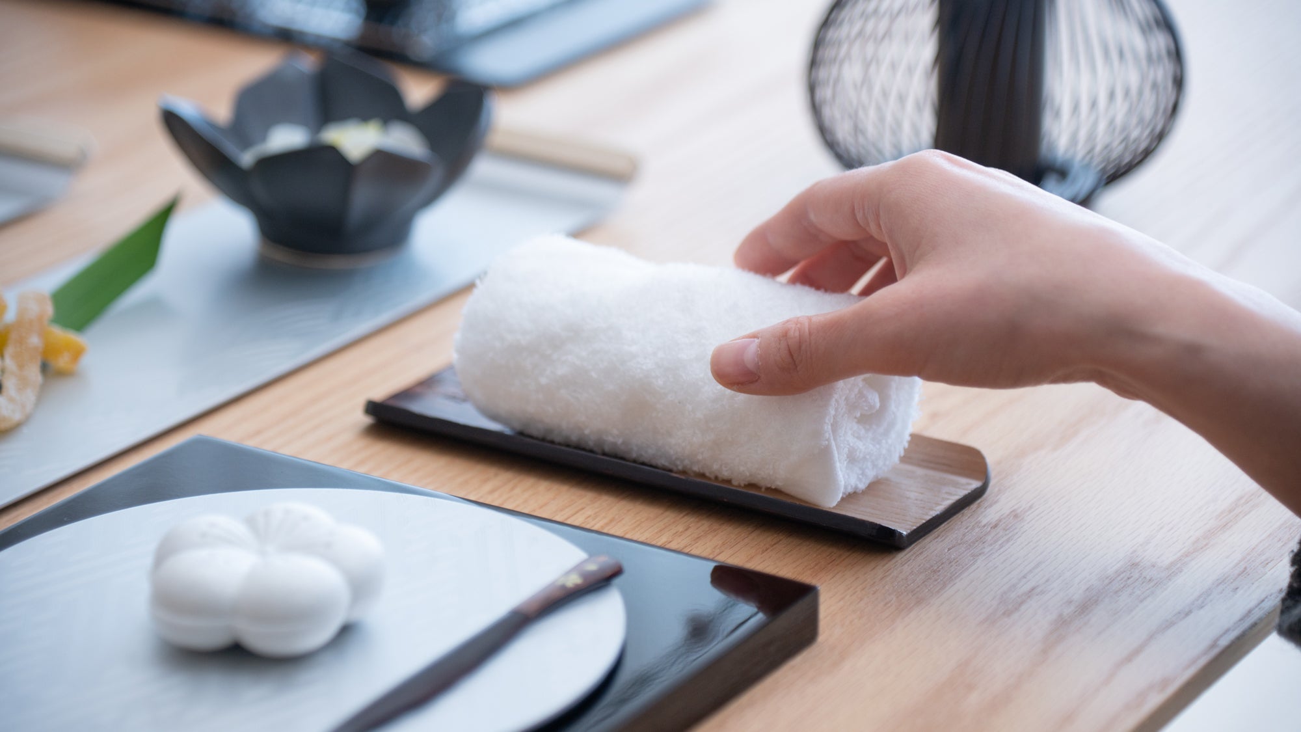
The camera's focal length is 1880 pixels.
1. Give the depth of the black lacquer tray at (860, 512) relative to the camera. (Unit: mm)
It's 497 mm away.
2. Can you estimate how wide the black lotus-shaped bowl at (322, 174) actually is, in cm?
I'd estimate 10.3 cm.
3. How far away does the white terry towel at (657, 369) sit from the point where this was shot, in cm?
Roughly 50.4 cm.
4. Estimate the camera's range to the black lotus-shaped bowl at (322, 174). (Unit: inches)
Around 25.1 in.
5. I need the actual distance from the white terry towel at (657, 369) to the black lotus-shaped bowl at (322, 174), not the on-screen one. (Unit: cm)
~18.8 cm
